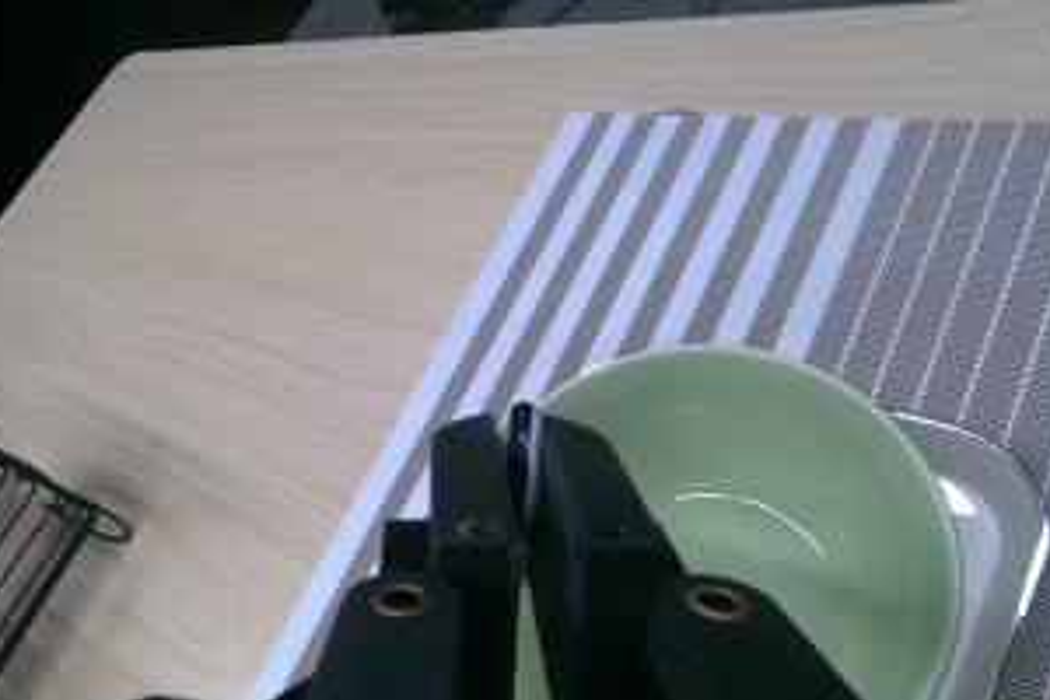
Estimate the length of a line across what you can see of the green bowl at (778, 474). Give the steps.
Actual size ≈ 10.2 cm
Opposite edges: (622, 362), (956, 622)
Size in the image = sqrt((956 - 622)^2 + (622 - 362)^2) = 423 px
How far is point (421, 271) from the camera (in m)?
0.380
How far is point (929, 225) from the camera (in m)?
0.272
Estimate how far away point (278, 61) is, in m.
0.553
